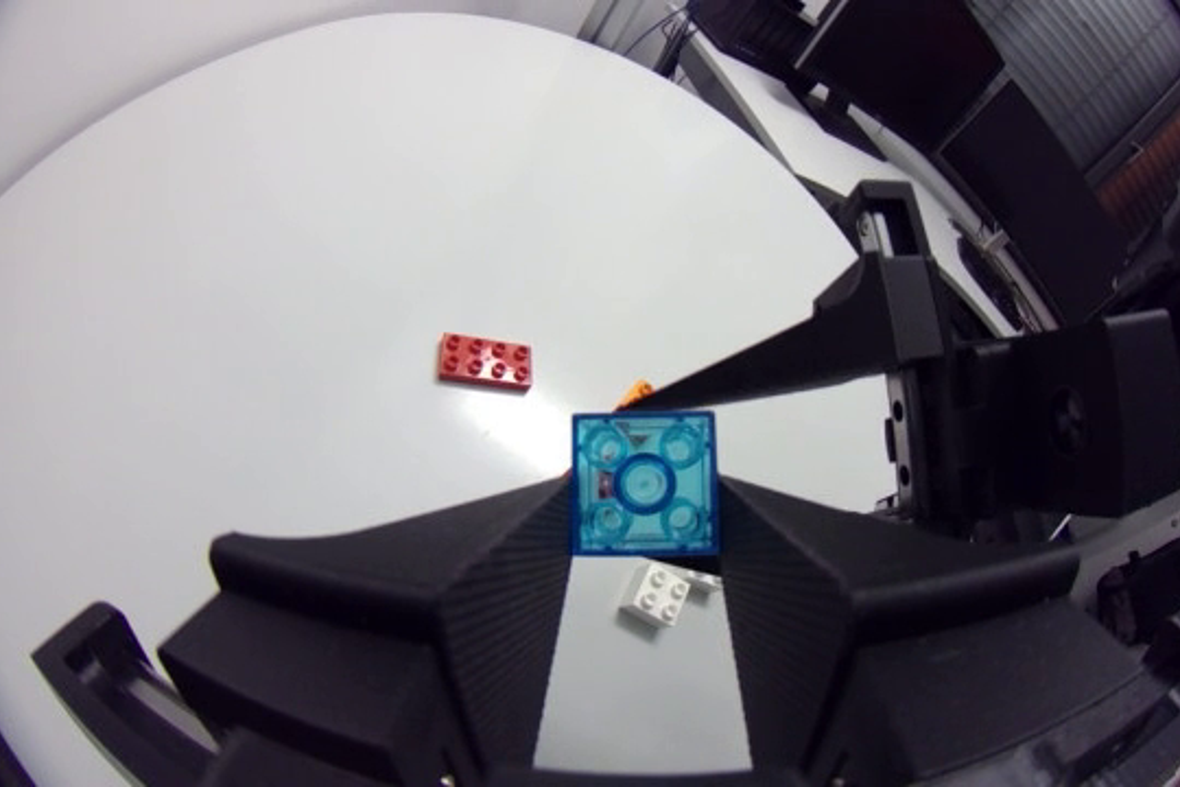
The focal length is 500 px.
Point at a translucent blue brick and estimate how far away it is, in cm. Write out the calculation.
Pixel: (643, 451)
Edge pixels: (573, 483), (715, 483)
Size in the image = 715 − 573 = 142 px
Real size ≈ 3.0 cm
Depth = focal length × real size / size in the image = 500 × 3.0 / 142 = 10.6 cm
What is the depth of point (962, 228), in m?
1.42
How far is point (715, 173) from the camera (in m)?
0.64
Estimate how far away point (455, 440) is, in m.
0.29
